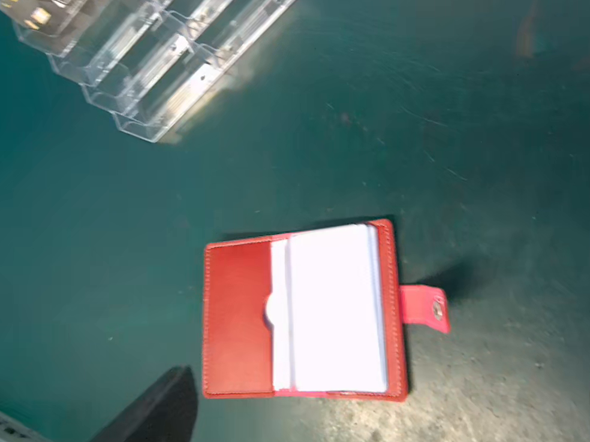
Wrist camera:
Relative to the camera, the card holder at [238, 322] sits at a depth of 33.1 centimeters.
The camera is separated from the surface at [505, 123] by 22.8 centimeters.
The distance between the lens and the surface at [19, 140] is 57.3 centimeters.
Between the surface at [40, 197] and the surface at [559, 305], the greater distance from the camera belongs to the surface at [40, 197].
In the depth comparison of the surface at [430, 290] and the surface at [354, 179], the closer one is the surface at [430, 290].
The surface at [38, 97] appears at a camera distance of 56.0 centimeters.
